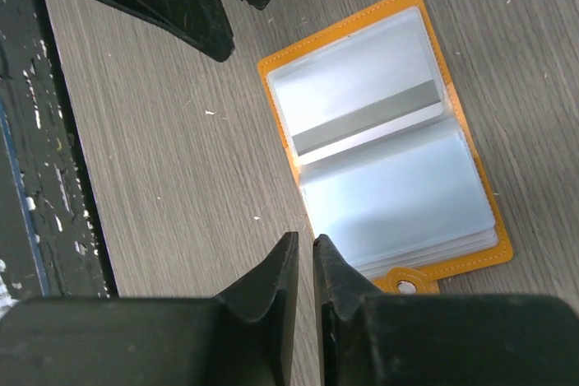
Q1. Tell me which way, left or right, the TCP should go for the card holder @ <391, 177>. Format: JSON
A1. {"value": "right"}

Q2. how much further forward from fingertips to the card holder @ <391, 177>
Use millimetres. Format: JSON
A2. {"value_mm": 53}

